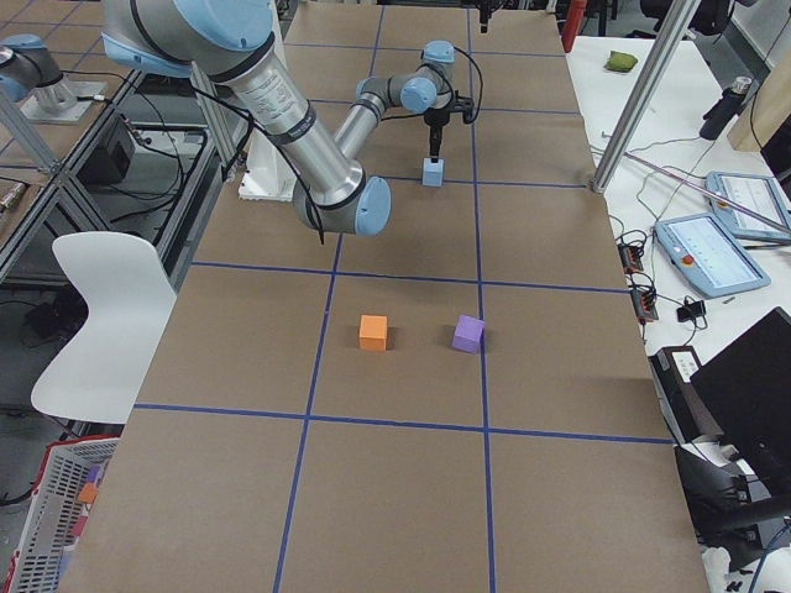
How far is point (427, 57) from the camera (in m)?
1.116
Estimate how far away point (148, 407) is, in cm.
103.1
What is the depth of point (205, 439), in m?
0.994
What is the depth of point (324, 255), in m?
1.288
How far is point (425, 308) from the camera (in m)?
1.187
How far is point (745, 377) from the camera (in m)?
0.867
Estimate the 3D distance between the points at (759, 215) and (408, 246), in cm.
115.2
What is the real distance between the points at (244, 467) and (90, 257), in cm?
94.5
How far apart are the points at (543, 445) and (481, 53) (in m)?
1.623
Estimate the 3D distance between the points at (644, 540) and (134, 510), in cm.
100.5
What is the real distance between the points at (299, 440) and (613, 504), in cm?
66.0
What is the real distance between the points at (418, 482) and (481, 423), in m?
0.191
